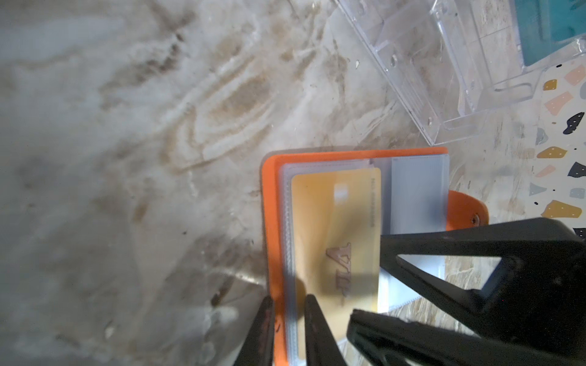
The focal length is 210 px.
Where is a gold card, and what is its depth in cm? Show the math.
Pixel: (336, 199)
Opposite edges: (335, 171), (341, 339)
Apparent size = sqrt((341 - 335)**2 + (339 - 171)**2) = 168 px
Physical size ~ 8.5 cm
Depth = focal length * physical size / apparent size = 210 * 8.5 / 168 = 10.6 cm
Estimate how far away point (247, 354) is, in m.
0.063
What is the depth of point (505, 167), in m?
0.320
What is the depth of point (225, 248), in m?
0.084
